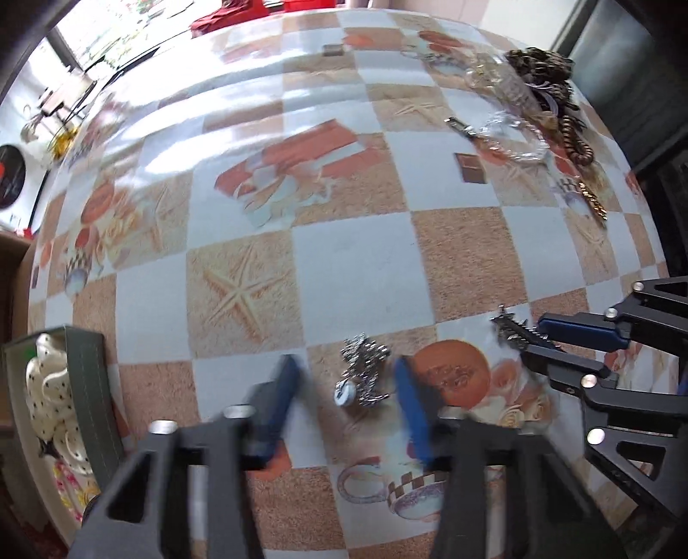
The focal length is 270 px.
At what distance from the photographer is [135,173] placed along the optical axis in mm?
148

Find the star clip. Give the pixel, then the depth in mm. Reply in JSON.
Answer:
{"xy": [509, 329], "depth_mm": 130}

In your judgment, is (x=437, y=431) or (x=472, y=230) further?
(x=472, y=230)

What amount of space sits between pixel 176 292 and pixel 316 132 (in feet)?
0.442

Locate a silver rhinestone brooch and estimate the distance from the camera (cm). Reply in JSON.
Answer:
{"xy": [360, 379], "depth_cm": 12.4}

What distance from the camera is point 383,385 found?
0.123 metres

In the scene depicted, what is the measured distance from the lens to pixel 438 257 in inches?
5.42

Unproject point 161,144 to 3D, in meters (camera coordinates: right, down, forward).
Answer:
(-0.154, -0.124, 0.153)

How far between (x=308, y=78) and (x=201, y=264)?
0.565 feet

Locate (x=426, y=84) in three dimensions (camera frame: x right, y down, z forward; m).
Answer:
(0.068, -0.179, 0.168)

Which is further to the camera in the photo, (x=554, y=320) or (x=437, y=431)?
(x=554, y=320)

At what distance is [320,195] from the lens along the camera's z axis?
0.144 metres

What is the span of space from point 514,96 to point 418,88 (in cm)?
10.2

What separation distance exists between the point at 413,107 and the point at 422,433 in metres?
0.207

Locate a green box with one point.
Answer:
[86, 379]

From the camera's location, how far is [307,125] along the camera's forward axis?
155 mm

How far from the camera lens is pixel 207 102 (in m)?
0.161

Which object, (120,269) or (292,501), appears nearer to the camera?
(292,501)

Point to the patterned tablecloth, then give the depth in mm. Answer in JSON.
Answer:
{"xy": [344, 267], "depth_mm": 136}

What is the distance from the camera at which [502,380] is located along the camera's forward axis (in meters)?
0.125

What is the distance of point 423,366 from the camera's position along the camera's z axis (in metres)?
0.127
